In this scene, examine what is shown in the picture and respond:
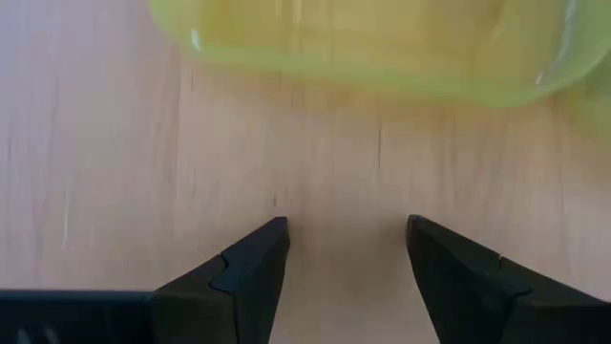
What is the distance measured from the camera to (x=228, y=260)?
0.07 m

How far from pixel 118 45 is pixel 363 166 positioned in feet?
0.31

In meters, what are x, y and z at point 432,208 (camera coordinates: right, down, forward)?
(0.042, 0.011, 0.103)

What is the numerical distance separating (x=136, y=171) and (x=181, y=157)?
0.02 meters

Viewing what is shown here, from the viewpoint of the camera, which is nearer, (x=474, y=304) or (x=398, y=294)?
(x=474, y=304)

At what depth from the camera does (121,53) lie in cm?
10.6

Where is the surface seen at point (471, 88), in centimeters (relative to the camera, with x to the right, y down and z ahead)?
(5.6, -3.0, 10.6)

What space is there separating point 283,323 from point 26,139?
0.11m

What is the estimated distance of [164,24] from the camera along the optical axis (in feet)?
0.35

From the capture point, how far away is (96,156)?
0.340 ft

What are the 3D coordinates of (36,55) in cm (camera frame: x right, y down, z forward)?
(-9.4, -4.1, 10.6)

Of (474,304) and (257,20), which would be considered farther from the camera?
(257,20)

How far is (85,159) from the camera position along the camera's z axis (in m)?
0.10

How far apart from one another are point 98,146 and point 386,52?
103 mm

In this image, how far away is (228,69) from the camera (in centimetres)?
10.6

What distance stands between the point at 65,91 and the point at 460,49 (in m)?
0.14

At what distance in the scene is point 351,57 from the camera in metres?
0.11

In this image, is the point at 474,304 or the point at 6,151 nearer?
the point at 474,304

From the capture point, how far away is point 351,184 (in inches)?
4.05

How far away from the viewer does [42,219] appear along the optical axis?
102 mm

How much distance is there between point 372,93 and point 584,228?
0.09 metres
